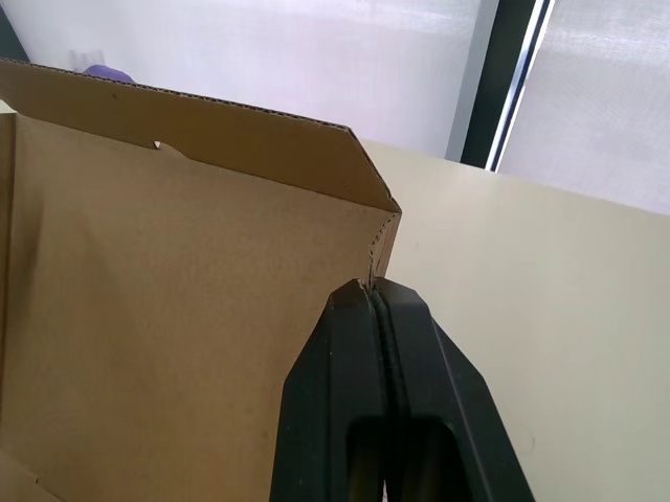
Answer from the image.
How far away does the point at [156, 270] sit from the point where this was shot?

149 mm.

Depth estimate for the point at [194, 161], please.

About 145 mm.

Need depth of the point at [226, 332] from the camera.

Approximately 136 mm.

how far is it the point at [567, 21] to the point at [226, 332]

Roughly 607 mm.

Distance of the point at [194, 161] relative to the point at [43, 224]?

roughly 83 mm

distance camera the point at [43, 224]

Around 175 mm.

